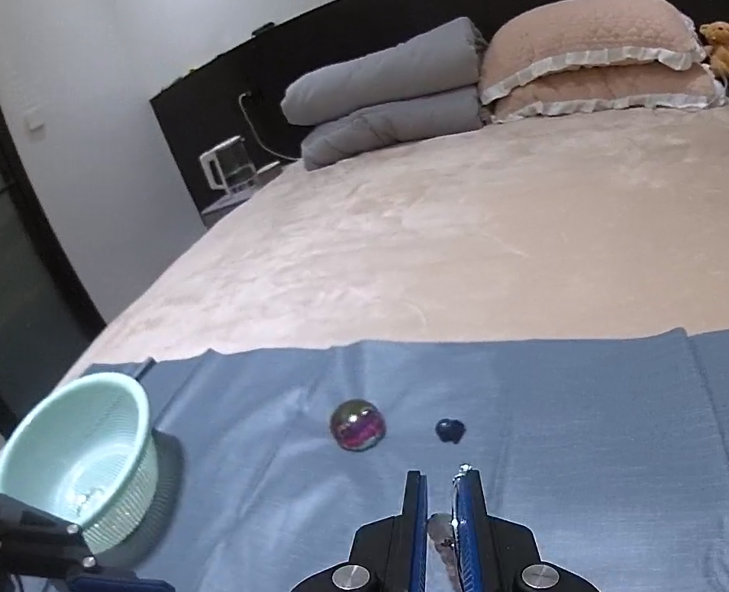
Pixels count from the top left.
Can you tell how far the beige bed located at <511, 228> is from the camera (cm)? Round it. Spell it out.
Sixty centimetres
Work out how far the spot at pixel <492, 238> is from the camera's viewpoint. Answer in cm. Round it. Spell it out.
Fifty-nine centimetres
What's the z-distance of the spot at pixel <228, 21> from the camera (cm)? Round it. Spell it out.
One hundred eighty-three centimetres
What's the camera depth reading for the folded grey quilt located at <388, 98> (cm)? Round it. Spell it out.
One hundred thirty-three centimetres
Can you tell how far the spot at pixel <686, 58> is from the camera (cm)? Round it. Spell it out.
Ninety centimetres
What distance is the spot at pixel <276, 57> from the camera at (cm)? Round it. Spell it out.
One hundred eighty centimetres
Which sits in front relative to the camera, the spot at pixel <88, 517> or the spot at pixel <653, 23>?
The spot at pixel <88, 517>
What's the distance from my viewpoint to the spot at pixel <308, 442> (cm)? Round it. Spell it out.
Thirty-eight centimetres
